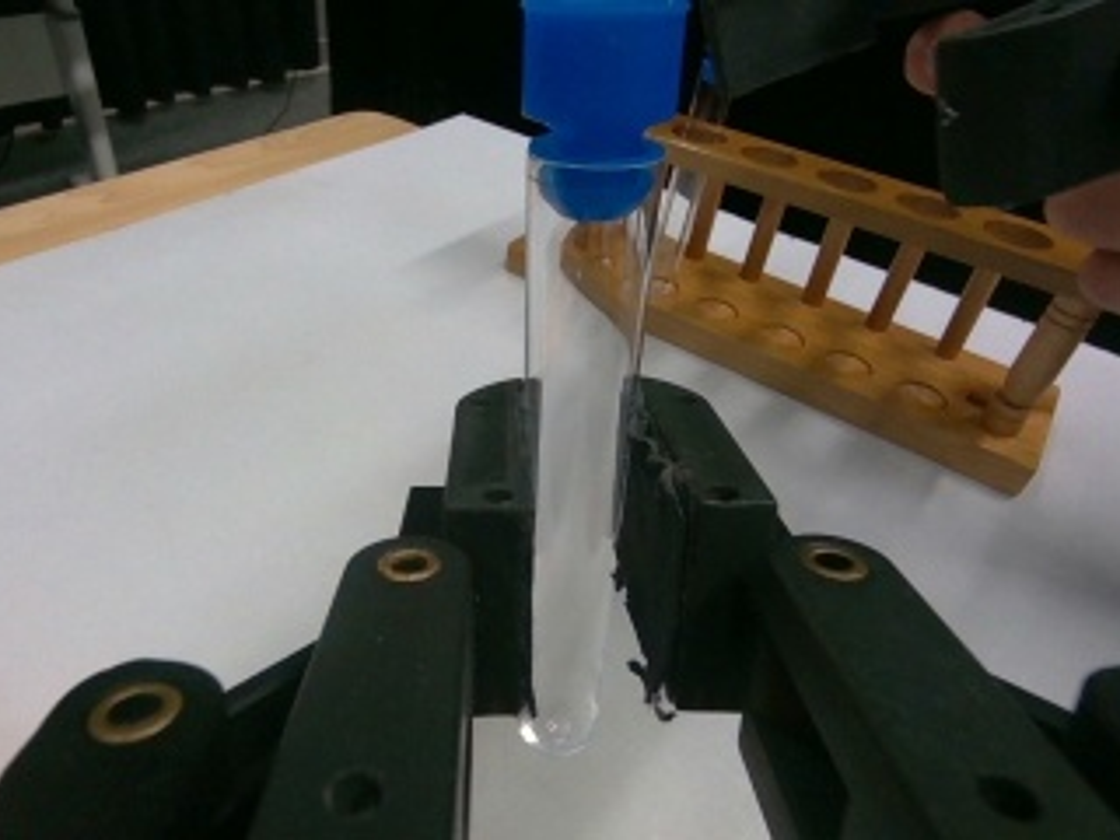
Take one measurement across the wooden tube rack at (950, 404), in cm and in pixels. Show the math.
Actual span ≈ 9.0 cm
Opposite edges: (806, 400), (891, 178)
Span in the image = √((891 - 806)² + (400 - 178)²) = 238 px
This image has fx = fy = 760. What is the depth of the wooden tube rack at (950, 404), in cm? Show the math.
Depth = focal length × actual span / span in the image = 760 × 9.0 / 238 = 28.7 cm
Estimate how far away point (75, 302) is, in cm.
32.5
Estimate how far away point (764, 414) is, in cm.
30.8
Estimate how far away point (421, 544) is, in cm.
7.6
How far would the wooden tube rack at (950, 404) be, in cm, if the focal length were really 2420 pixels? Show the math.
Depth = focal length × actual span / span in the image = 2420 × 9.0 / 238 = 91.5 cm
